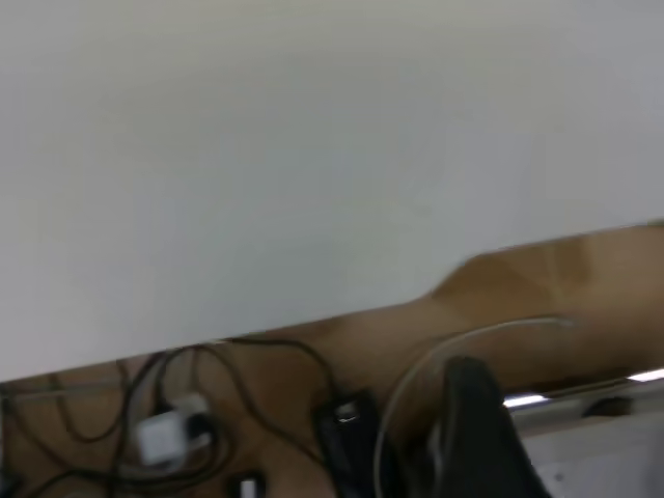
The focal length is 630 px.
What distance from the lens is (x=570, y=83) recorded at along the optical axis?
1.518ft

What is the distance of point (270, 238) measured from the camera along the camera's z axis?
45.0 centimetres

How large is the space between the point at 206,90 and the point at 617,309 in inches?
27.54

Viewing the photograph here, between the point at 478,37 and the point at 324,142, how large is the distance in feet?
0.448

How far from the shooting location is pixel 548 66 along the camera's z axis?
1.522 feet

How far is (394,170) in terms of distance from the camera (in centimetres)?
45.6

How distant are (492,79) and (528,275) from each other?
1.643 ft

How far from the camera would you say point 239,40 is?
46.6 cm

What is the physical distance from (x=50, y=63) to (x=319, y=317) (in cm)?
26.8

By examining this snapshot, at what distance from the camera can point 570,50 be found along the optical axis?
46.5cm

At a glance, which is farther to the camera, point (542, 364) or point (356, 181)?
point (542, 364)

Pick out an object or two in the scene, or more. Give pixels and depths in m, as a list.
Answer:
- brown floor [519, 301]: 0.910 m

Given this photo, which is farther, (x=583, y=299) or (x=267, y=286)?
(x=583, y=299)

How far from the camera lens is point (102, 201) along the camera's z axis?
1.486 feet

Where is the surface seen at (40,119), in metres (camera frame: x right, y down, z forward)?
(-0.213, -0.098, 0.460)

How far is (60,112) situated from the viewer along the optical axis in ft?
1.510

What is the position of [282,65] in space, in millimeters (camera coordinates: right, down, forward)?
(-41, -139, 464)
